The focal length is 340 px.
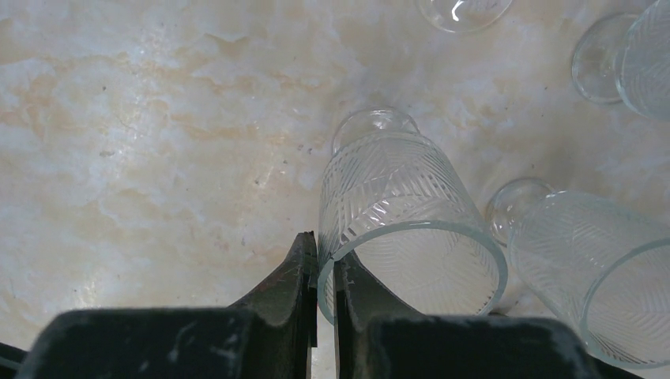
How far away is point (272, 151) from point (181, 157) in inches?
2.57

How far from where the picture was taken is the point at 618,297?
17.7 cm

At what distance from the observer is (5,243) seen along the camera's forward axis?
0.855 ft

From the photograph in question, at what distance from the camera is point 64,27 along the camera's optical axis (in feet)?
0.702

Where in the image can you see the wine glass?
(396, 198)

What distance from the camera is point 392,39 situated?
21.8 centimetres

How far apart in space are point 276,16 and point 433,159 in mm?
144

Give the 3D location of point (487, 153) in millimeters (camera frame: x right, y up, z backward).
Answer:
(108, 27, -242)

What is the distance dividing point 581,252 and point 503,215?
10.1cm

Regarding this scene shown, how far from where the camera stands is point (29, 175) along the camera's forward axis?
9.60 inches

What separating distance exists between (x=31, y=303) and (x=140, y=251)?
10.9 cm

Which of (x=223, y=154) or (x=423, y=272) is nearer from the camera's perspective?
(x=423, y=272)

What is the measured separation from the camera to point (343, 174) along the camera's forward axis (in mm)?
142

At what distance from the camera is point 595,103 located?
232mm

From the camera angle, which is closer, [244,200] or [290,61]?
[290,61]

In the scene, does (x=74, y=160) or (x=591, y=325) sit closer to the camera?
(x=591, y=325)

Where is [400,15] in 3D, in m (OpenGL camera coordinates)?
(0.041, 0.111, -0.214)

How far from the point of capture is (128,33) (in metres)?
0.215
